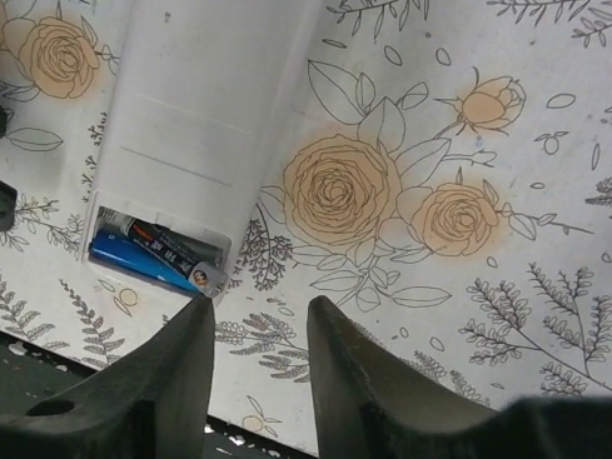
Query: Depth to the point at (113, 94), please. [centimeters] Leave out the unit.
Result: 16.7
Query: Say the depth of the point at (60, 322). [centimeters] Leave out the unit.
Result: 21.1
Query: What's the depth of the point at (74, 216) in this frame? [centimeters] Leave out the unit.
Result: 19.7
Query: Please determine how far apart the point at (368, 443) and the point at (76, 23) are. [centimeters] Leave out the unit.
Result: 17.0
